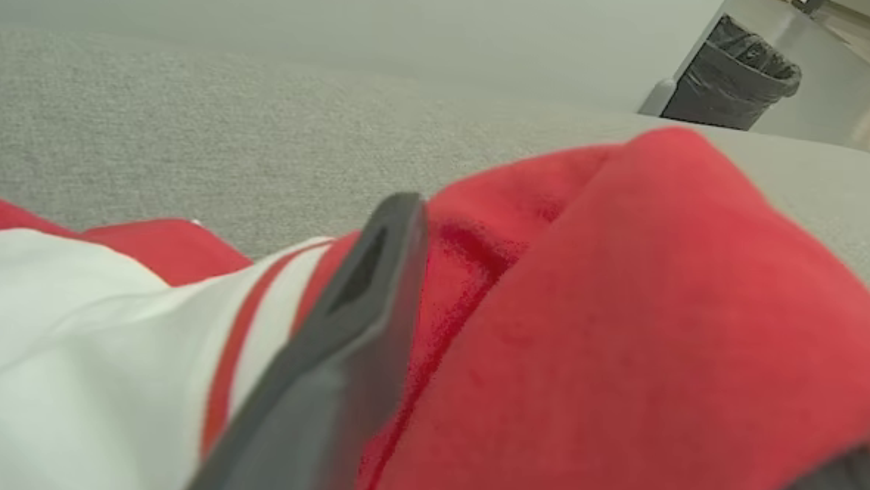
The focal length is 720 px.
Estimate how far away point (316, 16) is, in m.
0.748
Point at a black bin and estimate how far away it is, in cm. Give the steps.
Pixel: (739, 74)
Edge pixels: (691, 63), (764, 111)
Size in the image = sqrt((764 - 691)^2 + (111 - 63)^2) = 87 px
Actual size: about 14.5 cm
Depth = focal length * actual size / size in the image = 720 * 14.5 / 87 = 120.0 cm
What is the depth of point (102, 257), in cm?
17.6
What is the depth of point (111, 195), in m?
0.252
